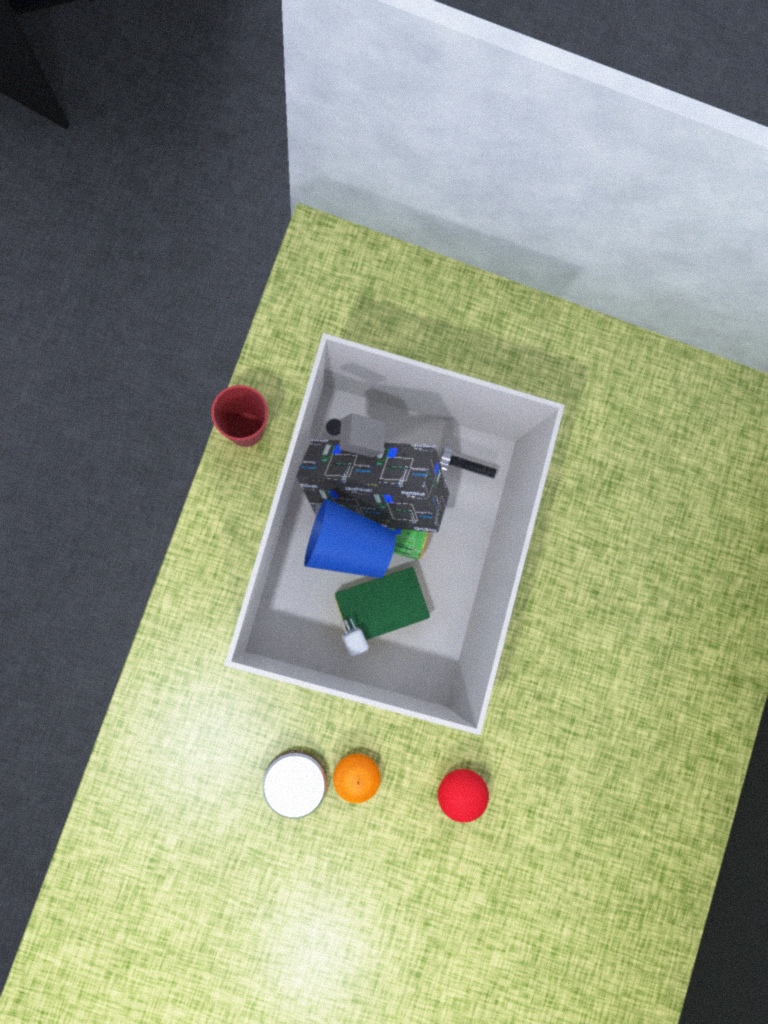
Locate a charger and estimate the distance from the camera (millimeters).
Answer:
(354, 639), 1117 millimeters

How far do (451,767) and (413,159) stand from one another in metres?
0.796

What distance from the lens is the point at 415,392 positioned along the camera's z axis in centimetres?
113.2

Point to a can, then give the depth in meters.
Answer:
(294, 784), 1.134 meters

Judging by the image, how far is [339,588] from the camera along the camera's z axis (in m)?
1.199

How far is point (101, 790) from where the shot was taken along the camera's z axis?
1.145 meters

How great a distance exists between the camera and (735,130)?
816mm

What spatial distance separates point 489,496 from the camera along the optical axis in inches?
48.48

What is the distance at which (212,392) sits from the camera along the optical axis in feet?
6.727

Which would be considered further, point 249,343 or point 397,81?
point 249,343

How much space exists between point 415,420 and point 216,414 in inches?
11.28

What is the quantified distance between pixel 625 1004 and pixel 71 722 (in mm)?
1304

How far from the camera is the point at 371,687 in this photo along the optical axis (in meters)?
1.161

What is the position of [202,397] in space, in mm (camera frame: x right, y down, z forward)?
(-432, -273, 2047)

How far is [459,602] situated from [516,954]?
482mm

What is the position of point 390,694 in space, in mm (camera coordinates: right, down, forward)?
(9, 240, 1132)

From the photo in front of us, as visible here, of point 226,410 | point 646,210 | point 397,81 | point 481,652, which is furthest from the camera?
point 226,410

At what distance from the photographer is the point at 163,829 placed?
114.7cm

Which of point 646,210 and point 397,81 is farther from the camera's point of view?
point 646,210
